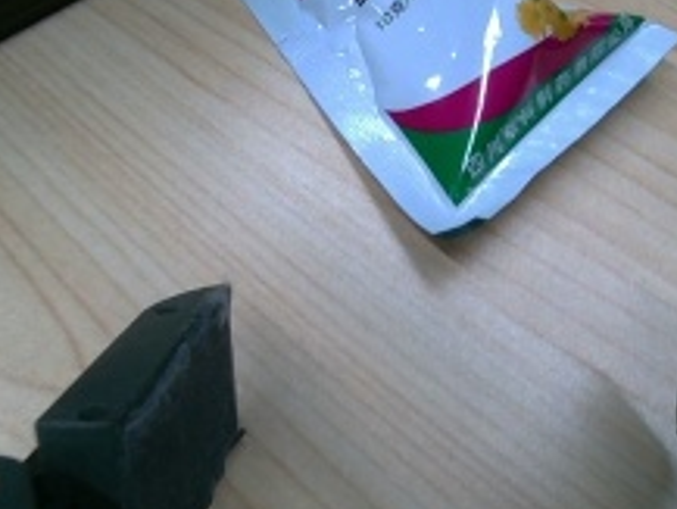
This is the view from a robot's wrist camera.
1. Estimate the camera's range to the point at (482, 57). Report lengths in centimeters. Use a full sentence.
The z-distance from the camera to the point at (482, 57) is 12.0cm.
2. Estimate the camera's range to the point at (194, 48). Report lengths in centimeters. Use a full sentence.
The z-distance from the camera to the point at (194, 48) is 14.3cm.
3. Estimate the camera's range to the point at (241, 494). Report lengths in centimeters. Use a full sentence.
The z-distance from the camera to the point at (241, 494) is 10.3cm.
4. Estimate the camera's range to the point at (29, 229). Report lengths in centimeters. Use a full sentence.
The z-distance from the camera to the point at (29, 229) is 12.4cm.
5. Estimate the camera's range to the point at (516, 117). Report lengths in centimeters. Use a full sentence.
The z-distance from the camera to the point at (516, 117) is 12.2cm.
